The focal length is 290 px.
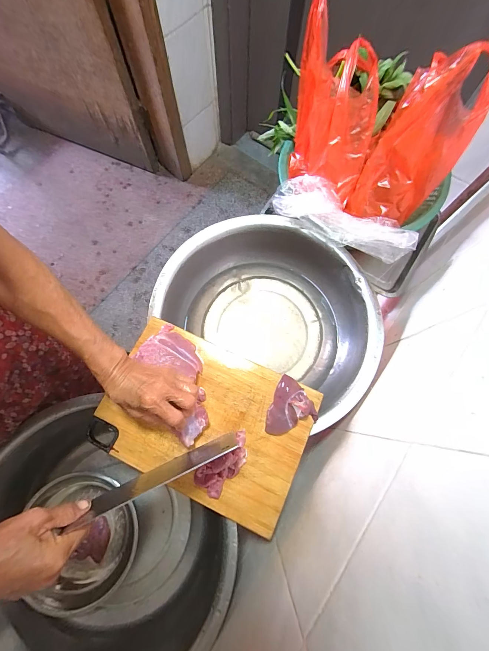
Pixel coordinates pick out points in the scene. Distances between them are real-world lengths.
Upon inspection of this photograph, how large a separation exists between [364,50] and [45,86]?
1358 millimetres

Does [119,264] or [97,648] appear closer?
[97,648]

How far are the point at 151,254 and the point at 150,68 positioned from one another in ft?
2.148

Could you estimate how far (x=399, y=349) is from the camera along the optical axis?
516 millimetres

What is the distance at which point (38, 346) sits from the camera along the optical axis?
17.29 inches

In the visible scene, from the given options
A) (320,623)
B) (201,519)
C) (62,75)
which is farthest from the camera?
(62,75)

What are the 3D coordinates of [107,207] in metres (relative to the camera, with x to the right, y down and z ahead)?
(-0.657, -0.564, 1.367)

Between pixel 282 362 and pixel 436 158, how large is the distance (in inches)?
18.58

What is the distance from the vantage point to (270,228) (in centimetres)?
59.6

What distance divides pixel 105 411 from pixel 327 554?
36.7 cm

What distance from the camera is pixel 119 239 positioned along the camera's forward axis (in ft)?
4.338

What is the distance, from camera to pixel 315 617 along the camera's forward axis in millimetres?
252

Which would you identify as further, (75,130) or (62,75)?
(75,130)

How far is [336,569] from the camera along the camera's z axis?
0.270 metres

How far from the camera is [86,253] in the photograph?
1.311 metres

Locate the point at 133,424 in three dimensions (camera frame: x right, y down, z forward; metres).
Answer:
(-0.178, 0.159, 0.459)

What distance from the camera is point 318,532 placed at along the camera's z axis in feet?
1.135

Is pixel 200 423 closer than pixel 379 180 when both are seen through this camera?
Yes

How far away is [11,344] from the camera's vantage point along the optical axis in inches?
15.37

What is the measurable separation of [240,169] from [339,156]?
98.4 cm

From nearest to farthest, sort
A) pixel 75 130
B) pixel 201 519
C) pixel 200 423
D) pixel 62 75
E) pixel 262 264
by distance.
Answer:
pixel 200 423 < pixel 201 519 < pixel 262 264 < pixel 62 75 < pixel 75 130

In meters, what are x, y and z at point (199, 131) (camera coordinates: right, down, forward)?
(-0.209, -0.899, 1.321)

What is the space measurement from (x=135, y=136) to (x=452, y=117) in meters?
1.251
